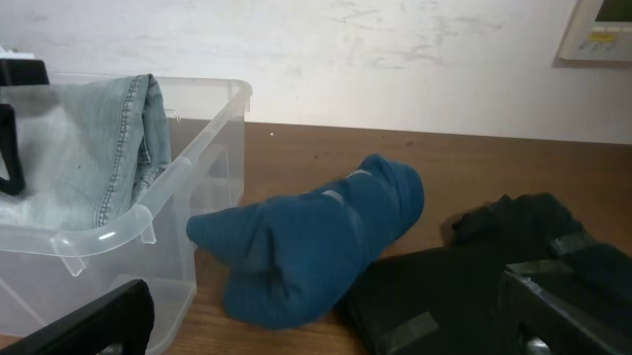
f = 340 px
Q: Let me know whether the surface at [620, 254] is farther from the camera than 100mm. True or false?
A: true
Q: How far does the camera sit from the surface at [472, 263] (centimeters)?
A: 27.4cm
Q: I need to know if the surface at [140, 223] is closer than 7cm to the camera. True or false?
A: false
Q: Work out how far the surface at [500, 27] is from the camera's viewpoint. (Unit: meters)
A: 0.525m
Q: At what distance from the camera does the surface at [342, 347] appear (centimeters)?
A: 26.0cm
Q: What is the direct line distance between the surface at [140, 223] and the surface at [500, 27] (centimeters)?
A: 58.1cm
